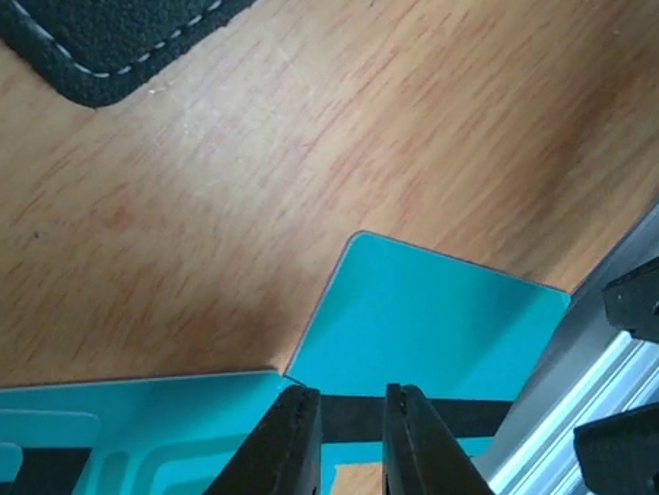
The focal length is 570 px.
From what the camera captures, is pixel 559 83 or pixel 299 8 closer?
pixel 299 8

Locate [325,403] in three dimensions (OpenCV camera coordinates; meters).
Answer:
(-0.001, 0.032, 0.120)

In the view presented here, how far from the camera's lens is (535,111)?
0.117 meters

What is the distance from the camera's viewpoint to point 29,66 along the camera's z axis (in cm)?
6.5

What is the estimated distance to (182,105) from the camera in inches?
3.03

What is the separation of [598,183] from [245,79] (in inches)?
4.01

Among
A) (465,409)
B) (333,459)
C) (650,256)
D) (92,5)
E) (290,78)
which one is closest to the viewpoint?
(92,5)

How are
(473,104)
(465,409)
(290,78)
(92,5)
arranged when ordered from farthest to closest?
(465,409) > (473,104) > (290,78) > (92,5)

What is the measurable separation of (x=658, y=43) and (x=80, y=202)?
13.1cm

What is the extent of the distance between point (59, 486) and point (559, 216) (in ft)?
0.389

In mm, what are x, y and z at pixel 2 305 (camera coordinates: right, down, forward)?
(-43, 8, 76)

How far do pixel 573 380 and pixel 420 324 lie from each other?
0.086m

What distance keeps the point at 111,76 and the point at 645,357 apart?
20.5 centimetres

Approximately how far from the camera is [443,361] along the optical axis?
0.452 feet

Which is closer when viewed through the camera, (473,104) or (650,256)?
(473,104)

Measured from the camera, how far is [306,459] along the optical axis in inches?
3.30

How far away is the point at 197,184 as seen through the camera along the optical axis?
0.083 m

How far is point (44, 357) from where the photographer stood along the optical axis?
8.3 centimetres

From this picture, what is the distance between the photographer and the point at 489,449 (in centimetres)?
17.9

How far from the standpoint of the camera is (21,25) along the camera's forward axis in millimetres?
60

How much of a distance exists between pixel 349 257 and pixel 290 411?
33 millimetres

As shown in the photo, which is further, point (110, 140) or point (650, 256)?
point (650, 256)

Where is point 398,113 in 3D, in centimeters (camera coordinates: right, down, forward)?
(1.2, -2.3, 9.7)
